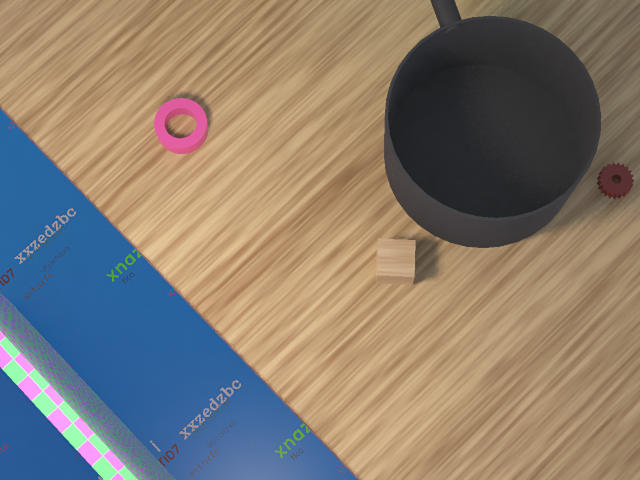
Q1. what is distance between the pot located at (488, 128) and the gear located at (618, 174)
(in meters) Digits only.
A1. 0.14

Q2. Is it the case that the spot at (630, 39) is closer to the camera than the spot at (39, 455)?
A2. yes

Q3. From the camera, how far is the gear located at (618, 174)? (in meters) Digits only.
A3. 1.41

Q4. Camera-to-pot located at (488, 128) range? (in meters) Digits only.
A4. 1.43

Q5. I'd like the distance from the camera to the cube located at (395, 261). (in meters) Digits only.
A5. 1.37

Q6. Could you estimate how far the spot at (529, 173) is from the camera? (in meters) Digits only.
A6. 1.42

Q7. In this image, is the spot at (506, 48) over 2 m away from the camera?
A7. no

